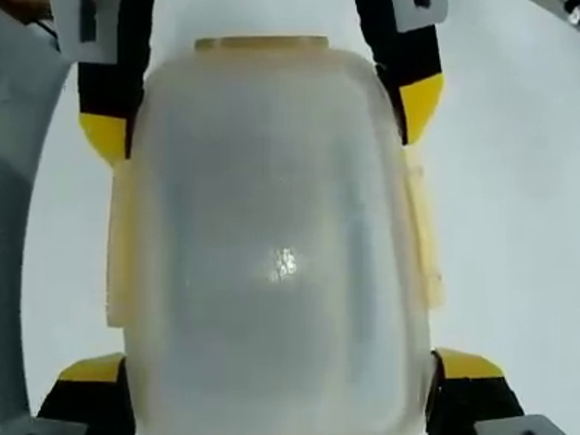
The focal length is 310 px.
- the surface at (457, 155) camera depth: 198 mm.
- the surface at (218, 7) distance from the surface at (457, 155): 234 mm.
- straight-line distance the surface at (226, 0) to the surface at (516, 254): 321 mm.
- distance the surface at (34, 152) to the surface at (64, 208): 76 mm.
- sensor-to-surface at (218, 7) distance: 221 mm.
- the surface at (473, 100) z distance from camera: 215 mm.
- excess range of the surface at (226, 0) relative to the surface at (516, 254): 43 mm.
